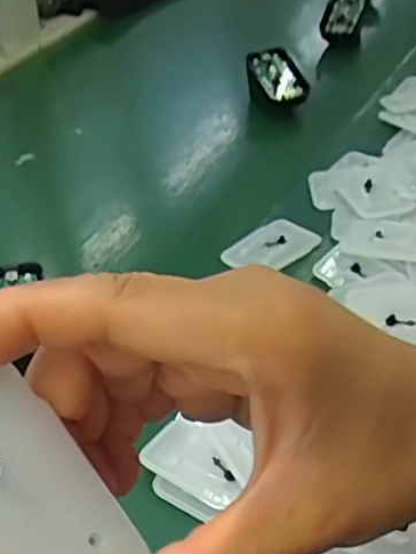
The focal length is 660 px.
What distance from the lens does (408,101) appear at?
66.9cm

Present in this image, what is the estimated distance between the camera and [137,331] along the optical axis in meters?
0.143

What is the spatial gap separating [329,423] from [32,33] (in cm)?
81.6

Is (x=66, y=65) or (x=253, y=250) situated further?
(x=66, y=65)

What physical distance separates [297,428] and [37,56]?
31.53 inches

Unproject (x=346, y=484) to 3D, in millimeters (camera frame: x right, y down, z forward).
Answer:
(33, 48, 151)

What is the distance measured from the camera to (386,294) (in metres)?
0.425

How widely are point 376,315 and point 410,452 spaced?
0.265 meters

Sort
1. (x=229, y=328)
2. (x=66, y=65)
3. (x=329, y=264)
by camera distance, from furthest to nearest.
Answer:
(x=66, y=65) → (x=329, y=264) → (x=229, y=328)

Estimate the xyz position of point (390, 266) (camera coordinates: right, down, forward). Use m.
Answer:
(0.120, -0.003, 0.470)

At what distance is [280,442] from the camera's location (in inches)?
5.82

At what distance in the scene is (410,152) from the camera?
0.582m

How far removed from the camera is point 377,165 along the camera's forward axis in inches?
22.53

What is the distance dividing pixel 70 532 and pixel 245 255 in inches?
14.61

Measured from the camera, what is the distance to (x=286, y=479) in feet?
0.488

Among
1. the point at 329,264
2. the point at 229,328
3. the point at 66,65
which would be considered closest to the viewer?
the point at 229,328

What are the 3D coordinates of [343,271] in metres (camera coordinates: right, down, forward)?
(0.091, -0.001, 0.478)

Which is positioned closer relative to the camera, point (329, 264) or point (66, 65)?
point (329, 264)

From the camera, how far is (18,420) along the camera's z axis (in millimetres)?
148

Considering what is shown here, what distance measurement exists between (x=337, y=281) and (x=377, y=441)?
0.323 meters

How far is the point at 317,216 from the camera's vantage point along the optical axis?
0.545 m

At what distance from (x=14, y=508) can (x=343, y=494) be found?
0.249 feet

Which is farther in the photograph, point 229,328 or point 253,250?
point 253,250
